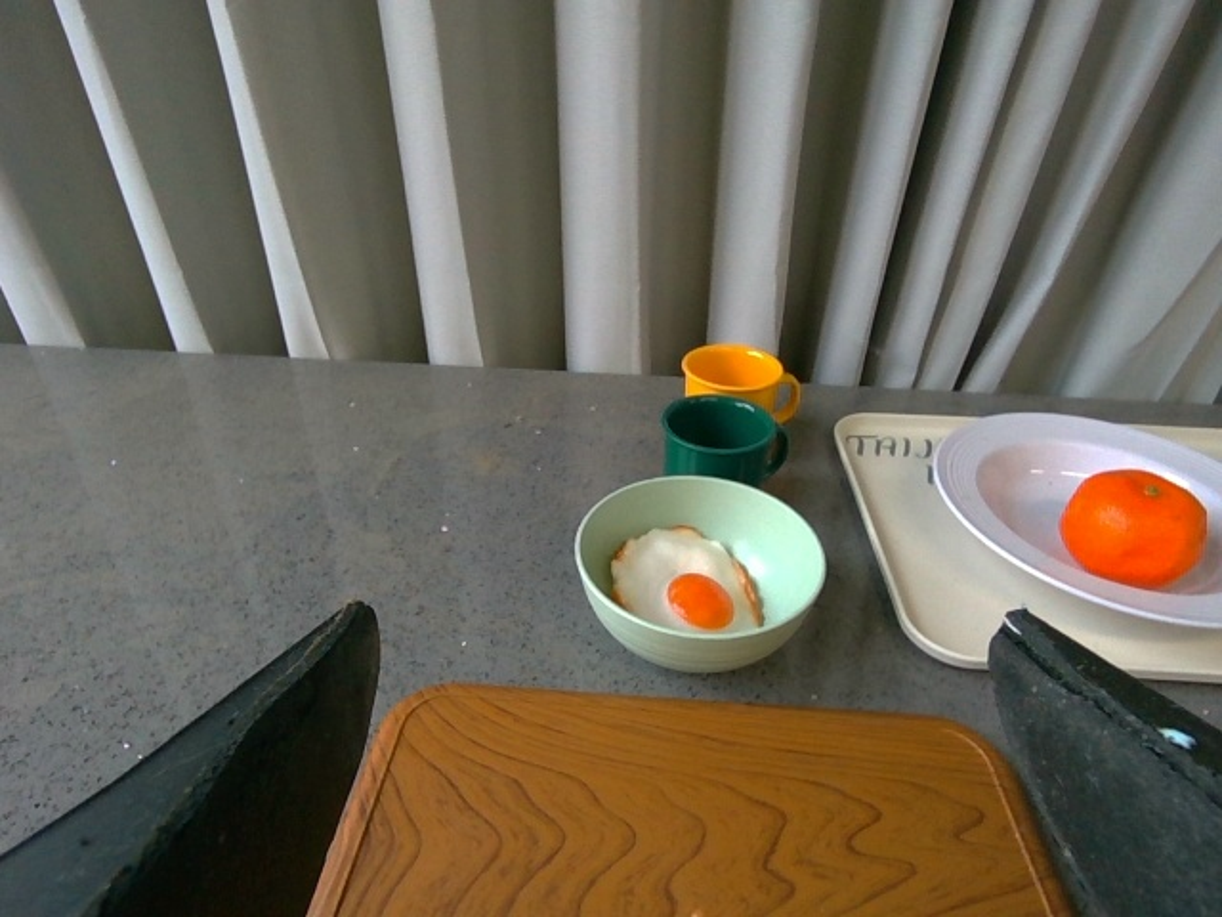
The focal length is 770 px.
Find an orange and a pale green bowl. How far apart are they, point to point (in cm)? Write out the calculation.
Orange: at (1131, 524), depth ~ 43.0 cm
Pale green bowl: at (774, 543), depth ~ 43.6 cm
Difference across the image ~ 20.3 cm
Depth difference = 43.6 - 43.0 = 0.6 cm
Distance = sqrt(difference across the image**2 + depth difference**2) = sqrt(20.3**2 + 0.6**2) = 20.3 cm
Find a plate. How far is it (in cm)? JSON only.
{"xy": [1007, 469], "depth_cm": 55.4}
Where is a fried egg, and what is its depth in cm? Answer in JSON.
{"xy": [676, 577], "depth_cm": 42.3}
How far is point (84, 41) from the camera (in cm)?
55.9
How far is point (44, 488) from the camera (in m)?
0.540
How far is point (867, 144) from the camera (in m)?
0.574
